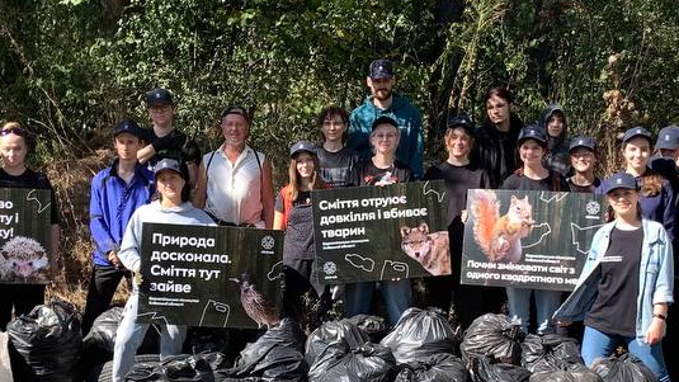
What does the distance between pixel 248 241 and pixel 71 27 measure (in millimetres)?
5829

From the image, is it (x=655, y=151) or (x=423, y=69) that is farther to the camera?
(x=423, y=69)

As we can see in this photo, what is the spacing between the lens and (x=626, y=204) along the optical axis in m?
7.95

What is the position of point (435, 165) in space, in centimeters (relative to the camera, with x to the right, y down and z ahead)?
(70, -18, 949)

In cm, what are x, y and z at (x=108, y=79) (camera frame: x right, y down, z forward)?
(-235, -113, 1311)

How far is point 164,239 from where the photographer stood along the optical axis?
321 inches

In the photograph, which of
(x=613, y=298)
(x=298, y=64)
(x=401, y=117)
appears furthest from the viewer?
(x=298, y=64)

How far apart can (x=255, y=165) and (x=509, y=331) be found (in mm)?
2075

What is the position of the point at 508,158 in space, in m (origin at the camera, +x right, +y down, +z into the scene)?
(1.24, -0.24, 9.55)

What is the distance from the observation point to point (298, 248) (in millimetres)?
9099

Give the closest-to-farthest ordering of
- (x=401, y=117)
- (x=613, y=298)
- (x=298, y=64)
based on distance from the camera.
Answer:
(x=613, y=298)
(x=401, y=117)
(x=298, y=64)

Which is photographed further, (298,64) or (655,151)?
(298,64)

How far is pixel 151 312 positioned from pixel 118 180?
3.32ft

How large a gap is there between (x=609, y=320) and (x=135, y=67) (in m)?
6.50

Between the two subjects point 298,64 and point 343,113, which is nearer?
point 343,113

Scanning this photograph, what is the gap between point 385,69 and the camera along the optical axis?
934 cm

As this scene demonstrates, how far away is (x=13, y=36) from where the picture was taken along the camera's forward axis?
13414mm

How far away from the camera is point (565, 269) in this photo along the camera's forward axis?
28.8 feet

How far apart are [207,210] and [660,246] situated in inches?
118

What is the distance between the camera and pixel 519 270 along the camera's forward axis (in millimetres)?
8865

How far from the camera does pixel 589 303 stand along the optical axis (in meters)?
8.28

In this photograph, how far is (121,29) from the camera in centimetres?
1306

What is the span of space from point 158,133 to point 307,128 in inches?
156
